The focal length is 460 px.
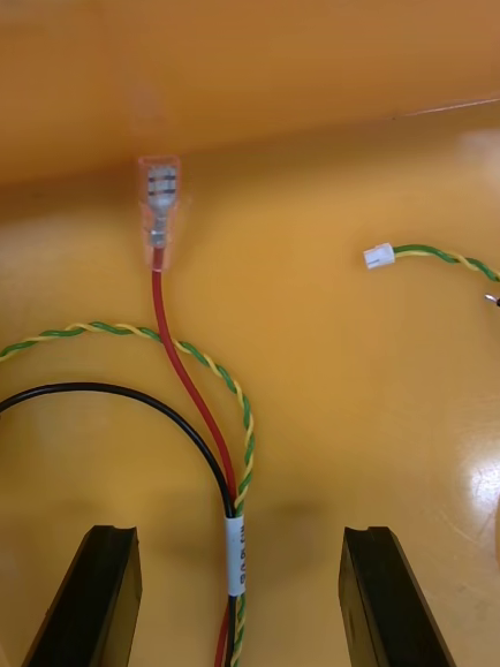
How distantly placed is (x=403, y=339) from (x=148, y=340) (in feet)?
0.189

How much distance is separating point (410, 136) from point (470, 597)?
0.119 metres

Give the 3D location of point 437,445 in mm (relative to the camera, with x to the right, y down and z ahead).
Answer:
(45, 27, 111)

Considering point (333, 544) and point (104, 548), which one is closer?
point (104, 548)

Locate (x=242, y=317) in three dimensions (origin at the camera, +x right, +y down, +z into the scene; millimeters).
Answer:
(-2, -4, 101)

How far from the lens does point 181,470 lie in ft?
0.368

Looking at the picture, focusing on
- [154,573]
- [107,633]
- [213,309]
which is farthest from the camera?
[154,573]

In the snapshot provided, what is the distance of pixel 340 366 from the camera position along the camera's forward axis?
0.105 meters

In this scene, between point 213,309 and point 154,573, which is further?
point 154,573

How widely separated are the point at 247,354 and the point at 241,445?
2.3 cm

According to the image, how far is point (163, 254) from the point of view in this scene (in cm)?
9.6

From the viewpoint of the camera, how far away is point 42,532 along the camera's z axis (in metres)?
0.117

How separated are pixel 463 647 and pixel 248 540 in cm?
7.1

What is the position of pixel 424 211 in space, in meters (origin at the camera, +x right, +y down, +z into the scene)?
(0.037, -0.026, 0.095)

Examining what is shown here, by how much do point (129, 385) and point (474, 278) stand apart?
0.081 m

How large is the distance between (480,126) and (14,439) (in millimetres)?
125

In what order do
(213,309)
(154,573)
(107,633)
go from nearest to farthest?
(107,633)
(213,309)
(154,573)

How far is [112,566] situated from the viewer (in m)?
0.091

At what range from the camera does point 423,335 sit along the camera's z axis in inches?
4.05

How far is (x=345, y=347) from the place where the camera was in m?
0.103

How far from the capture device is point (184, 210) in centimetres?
9.4

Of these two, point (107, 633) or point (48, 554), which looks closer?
point (107, 633)

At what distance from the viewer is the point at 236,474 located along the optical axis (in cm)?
11.3
